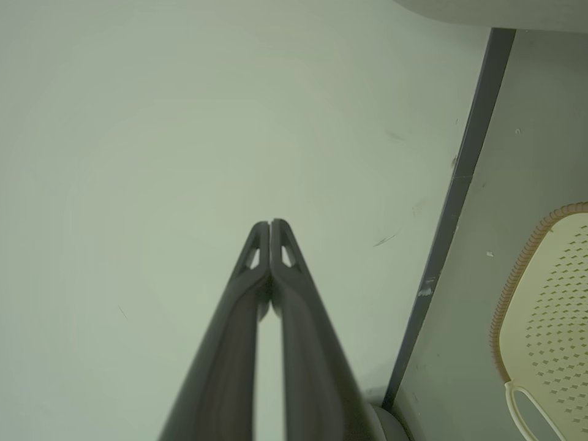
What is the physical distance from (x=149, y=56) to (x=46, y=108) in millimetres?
182

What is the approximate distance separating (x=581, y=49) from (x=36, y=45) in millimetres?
735

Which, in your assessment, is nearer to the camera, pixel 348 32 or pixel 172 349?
pixel 348 32

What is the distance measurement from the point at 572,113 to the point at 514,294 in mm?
266

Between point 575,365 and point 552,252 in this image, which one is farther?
point 575,365

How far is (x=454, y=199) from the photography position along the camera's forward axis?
691 mm

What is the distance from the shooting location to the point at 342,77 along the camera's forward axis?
49.8 cm

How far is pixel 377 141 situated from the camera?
0.578 metres

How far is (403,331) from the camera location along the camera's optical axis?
0.969 m

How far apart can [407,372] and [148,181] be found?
1022mm

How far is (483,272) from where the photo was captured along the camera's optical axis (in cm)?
67.4

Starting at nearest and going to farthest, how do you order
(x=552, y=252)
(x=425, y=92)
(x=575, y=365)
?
(x=552, y=252) → (x=575, y=365) → (x=425, y=92)

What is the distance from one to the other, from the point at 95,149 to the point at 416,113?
554 mm

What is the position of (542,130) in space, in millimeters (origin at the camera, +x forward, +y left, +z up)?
(502, -378, 137)

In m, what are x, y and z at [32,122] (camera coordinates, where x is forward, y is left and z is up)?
(0.417, 0.405, 0.154)

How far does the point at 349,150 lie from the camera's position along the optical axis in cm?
57.7

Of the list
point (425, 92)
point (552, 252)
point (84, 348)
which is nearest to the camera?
point (552, 252)

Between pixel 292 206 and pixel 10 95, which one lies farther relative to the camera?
pixel 292 206

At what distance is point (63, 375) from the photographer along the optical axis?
2.547ft

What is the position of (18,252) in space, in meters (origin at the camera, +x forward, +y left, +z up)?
(0.532, 0.547, -0.063)

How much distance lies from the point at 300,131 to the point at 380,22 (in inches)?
7.70

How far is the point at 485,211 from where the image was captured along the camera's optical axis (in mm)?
644

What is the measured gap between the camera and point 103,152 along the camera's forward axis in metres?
0.473
